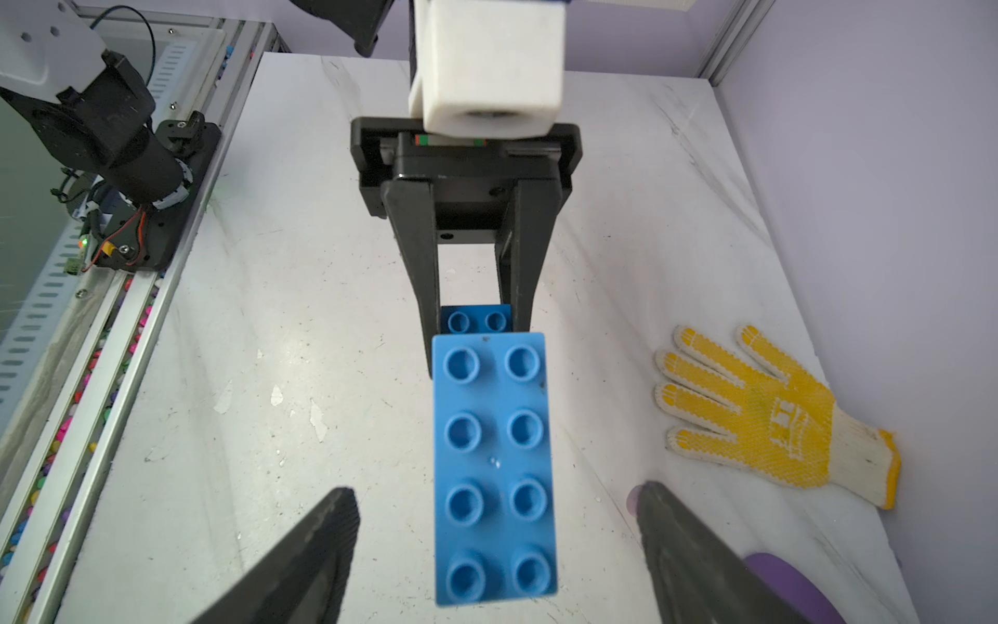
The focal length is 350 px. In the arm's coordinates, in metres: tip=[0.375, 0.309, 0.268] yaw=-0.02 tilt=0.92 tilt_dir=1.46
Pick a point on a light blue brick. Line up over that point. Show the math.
Light blue brick: pixel (495, 464)
Spot straight below the gripper: (495, 505)
Offset right in the image ≈ -0.001 m
Offset up in the image ≈ 0.009 m
Image right, in the arm's axes = (cos(yaw), sin(yaw)) = (cos(-0.02), sin(-0.02)) = (1.000, -0.020)
Image up, in the arm's axes = (-sin(yaw), cos(yaw)) = (0.020, 1.000)
Move = offset right × image right + offset up × image up = -0.001 × (1.000, -0.020) + 0.009 × (0.020, 1.000) = (-0.001, 0.009) m
Target = tip + move = (0.375, 0.309) + (-0.001, 0.009) = (0.374, 0.318) m
Distance to move = √((-0.001)² + 0.009²) = 0.009 m
Lined up before moving (within 0.02 m)? 0.009 < 0.02, so yes
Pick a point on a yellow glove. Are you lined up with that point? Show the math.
Yellow glove: pixel (767, 417)
Spot straight below the gripper: (495, 505)
Offset right in the image ≈ 0.307 m
Offset up in the image ≈ 0.067 m
Image right, in the arm's axes = (cos(yaw), sin(yaw)) = (cos(-0.02), sin(-0.02)) = (1.000, -0.020)
Image up, in the arm's axes = (-sin(yaw), cos(yaw)) = (0.020, 1.000)
Move = offset right × image right + offset up × image up = 0.307 × (1.000, -0.020) + 0.067 × (0.020, 1.000) = (0.308, 0.061) m
Target = tip + move = (0.375, 0.309) + (0.308, 0.061) = (0.683, 0.370) m
Distance to move = √(0.308² + 0.061²) = 0.314 m
Lined up (within 0.02 m)? 0.314 ≥ 0.02, so no
